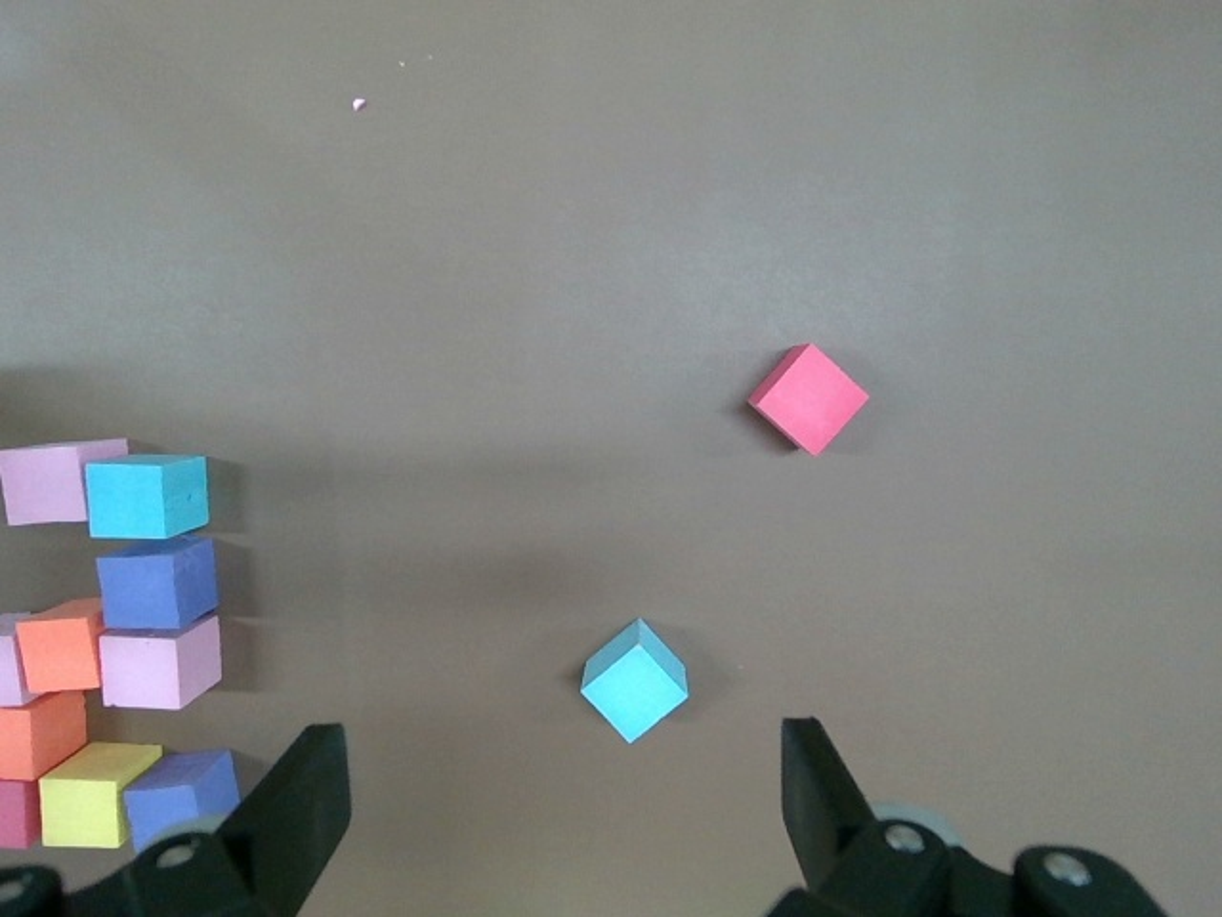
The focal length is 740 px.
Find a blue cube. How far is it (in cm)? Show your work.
Pixel: (634, 682)
Endpoints: (600, 711), (671, 650)
Size in the image = √((671 - 600)² + (711 - 650)²) = 94 px
True size ≈ 7.5 cm
Distance from the camera = focal length · true size / size in the image = 740 · 7.5 / 94 = 59.0 cm
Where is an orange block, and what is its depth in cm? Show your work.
Pixel: (44, 730)
Endpoints: (43, 696), (43, 774)
Size in the image = 774 - 696 = 78 px
True size ≈ 6.6 cm
Distance from the camera = focal length · true size / size in the image = 740 · 6.6 / 78 = 62.6 cm
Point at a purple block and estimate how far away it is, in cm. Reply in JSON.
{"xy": [155, 669], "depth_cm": 57.9}
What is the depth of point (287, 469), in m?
0.619
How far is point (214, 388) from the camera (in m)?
0.612
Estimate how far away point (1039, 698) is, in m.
0.622
